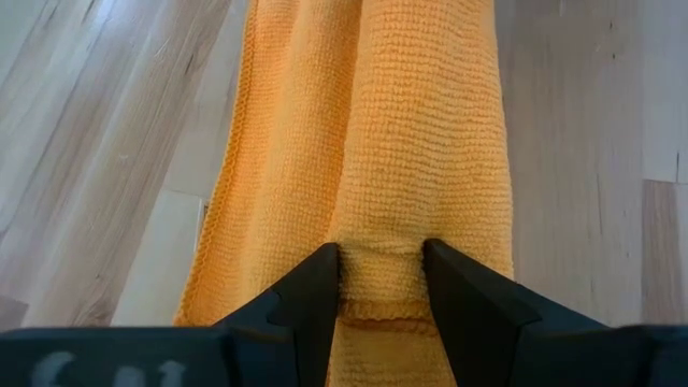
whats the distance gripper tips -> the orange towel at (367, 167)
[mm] 29
